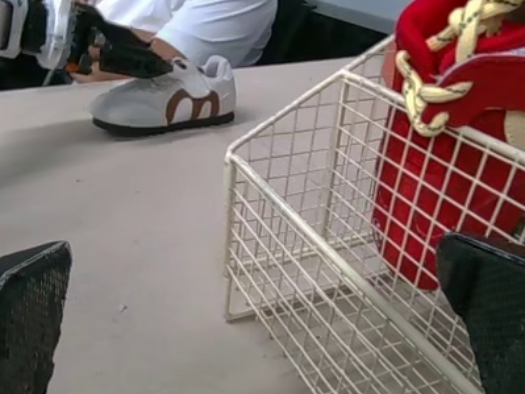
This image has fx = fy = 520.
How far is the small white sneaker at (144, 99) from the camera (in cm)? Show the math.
True span ≈ 15.0 cm
Endpoints: (90, 108), (235, 86)
Apparent span = √((235 - 90)² + (108 - 86)²) = 147 px
Depth = focal length · true span / apparent span = 520 · 15.0 / 147 = 53.1 cm
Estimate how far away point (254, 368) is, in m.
0.272
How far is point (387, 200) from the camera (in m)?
0.245
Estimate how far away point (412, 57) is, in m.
0.206
